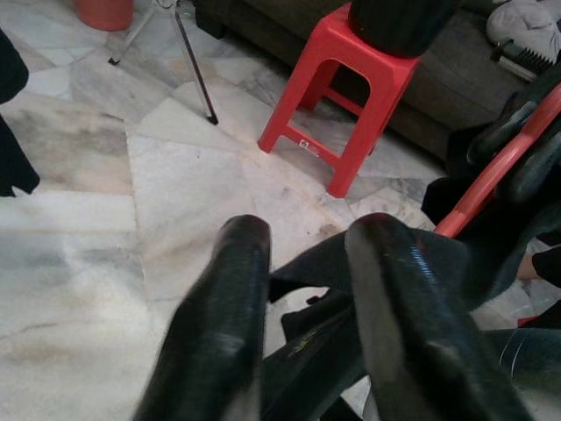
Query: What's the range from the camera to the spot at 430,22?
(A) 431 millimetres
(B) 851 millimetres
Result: (B) 851 millimetres
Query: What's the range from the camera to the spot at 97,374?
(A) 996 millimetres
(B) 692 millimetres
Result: (B) 692 millimetres
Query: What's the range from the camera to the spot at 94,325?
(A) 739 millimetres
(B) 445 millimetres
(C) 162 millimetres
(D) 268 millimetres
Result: (A) 739 millimetres
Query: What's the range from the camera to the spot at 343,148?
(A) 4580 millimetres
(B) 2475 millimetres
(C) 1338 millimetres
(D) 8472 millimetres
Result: (C) 1338 millimetres
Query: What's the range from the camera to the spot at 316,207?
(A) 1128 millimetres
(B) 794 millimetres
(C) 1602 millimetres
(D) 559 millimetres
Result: (A) 1128 millimetres
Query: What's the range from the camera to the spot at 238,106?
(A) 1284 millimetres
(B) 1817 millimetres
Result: (A) 1284 millimetres
